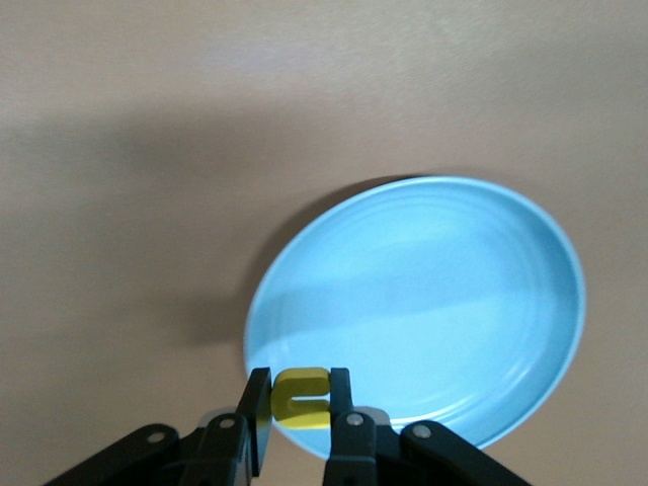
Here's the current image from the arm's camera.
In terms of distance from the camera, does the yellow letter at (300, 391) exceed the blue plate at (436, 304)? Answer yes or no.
no
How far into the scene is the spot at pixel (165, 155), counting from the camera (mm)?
Its depth is about 197 millimetres.
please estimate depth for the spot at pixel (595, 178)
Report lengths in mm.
I'd estimate 223 millimetres.
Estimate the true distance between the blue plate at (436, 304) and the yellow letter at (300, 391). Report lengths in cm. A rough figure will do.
Approximately 13 centimetres.
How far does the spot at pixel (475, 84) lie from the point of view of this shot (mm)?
Around 199 millimetres.
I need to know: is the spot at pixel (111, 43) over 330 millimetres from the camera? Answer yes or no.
no
